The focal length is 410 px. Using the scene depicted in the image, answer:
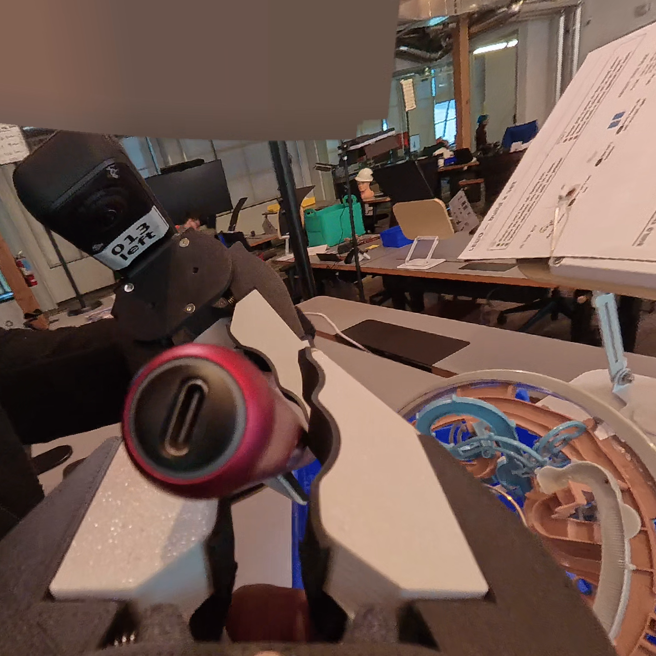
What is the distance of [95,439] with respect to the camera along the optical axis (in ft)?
2.067

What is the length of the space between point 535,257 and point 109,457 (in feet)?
1.582

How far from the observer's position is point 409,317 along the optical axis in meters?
0.889

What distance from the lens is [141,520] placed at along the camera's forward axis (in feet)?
0.212

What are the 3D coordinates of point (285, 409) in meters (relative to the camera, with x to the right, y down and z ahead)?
(-0.009, 0.018, 0.085)

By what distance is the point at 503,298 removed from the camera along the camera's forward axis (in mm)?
2116

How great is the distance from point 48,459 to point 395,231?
8.918ft

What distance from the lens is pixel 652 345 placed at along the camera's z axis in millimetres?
2463

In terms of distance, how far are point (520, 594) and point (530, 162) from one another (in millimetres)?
606

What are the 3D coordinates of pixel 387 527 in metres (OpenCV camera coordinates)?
(0.010, 0.036, 0.070)

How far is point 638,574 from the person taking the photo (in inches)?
7.89

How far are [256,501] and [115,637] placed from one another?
423 millimetres

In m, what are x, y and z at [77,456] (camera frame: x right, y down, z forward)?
(-0.405, 0.208, 0.591)

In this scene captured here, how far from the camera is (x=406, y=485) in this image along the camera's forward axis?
8.0cm

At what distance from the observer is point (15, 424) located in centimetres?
31.2

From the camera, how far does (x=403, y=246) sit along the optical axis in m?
3.024
